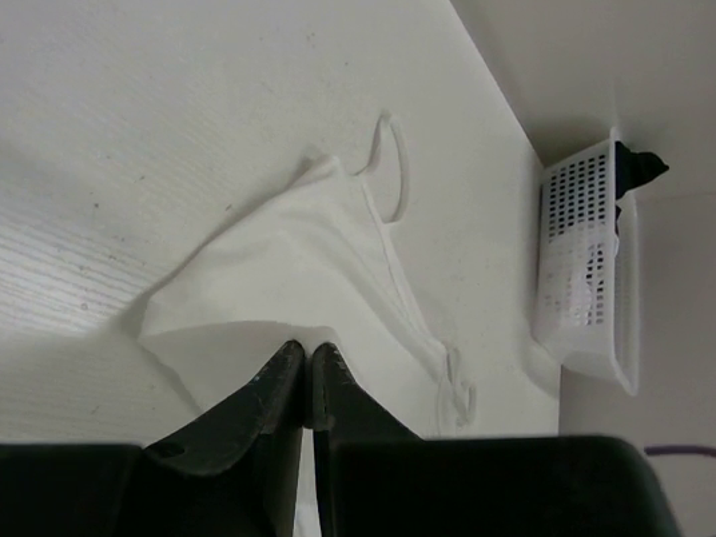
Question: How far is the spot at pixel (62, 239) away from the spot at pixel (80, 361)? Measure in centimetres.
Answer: 5.2

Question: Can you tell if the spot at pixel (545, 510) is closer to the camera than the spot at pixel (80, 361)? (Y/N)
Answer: Y

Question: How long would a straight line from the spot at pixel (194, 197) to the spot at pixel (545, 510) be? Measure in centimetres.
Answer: 26.5

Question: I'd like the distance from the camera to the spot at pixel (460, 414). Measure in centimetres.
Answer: 52.0

